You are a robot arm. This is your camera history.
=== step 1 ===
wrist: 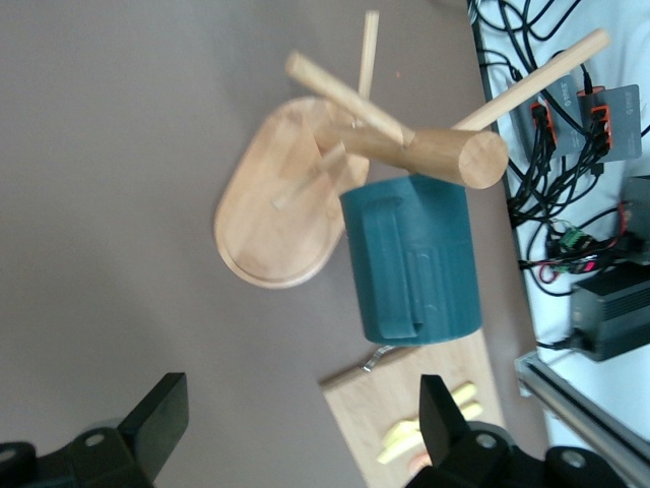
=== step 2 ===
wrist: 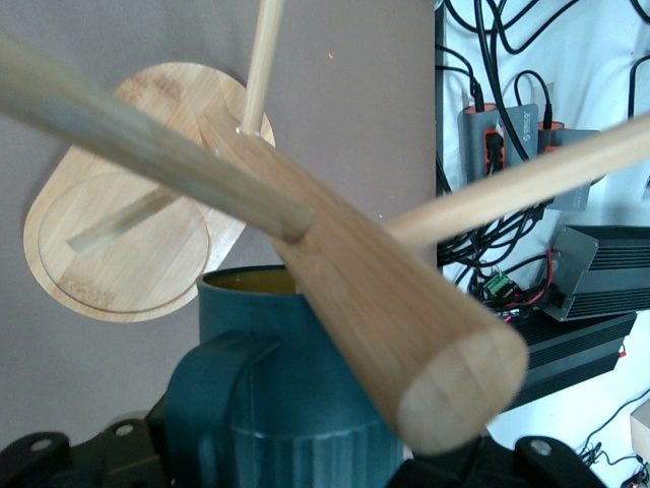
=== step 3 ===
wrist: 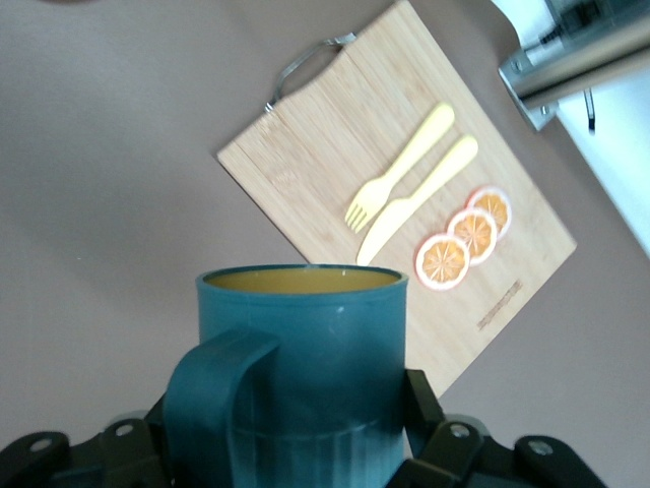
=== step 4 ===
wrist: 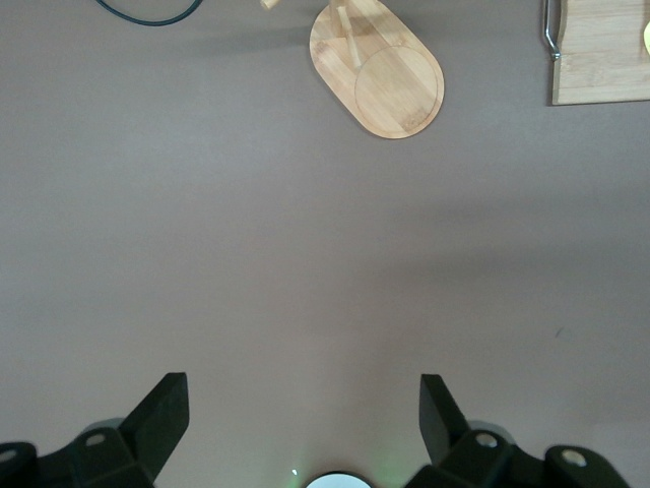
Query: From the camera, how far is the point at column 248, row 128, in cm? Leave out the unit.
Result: 59.4
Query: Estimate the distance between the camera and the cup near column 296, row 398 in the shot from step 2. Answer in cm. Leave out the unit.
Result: 10.6
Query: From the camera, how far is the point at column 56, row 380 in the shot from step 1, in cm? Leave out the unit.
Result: 44.1
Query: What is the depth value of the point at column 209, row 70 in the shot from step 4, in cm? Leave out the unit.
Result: 57.9
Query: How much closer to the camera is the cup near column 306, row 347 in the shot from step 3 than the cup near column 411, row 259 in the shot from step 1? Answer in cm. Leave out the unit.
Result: 11.3
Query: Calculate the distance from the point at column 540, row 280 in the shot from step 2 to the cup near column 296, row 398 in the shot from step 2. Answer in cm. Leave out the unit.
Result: 53.5
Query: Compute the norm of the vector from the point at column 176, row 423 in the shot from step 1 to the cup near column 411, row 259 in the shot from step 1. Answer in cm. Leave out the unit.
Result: 13.8
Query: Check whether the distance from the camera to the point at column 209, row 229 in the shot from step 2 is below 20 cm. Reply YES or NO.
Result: NO
